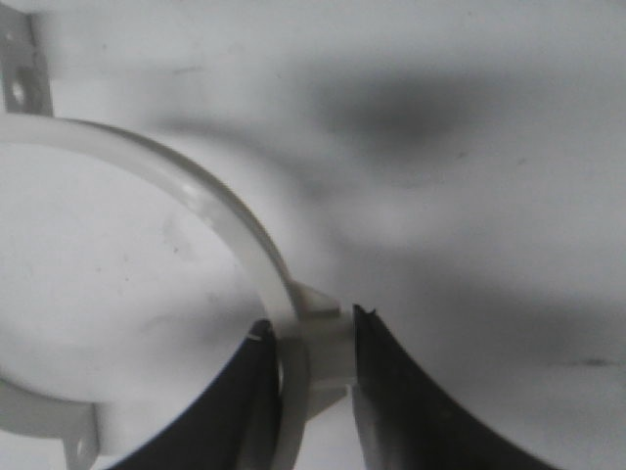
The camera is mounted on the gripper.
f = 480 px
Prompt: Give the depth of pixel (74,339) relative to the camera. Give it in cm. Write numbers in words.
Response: seventeen centimetres

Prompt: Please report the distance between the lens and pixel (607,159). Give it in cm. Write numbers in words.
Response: sixteen centimetres

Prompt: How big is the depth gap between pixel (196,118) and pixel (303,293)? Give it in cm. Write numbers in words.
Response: five centimetres

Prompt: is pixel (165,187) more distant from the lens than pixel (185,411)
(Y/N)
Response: Y

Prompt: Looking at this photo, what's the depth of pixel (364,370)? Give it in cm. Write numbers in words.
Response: ten centimetres

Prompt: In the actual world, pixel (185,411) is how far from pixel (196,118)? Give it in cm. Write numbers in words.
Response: eleven centimetres

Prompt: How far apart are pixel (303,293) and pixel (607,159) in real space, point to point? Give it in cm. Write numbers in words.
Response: twelve centimetres

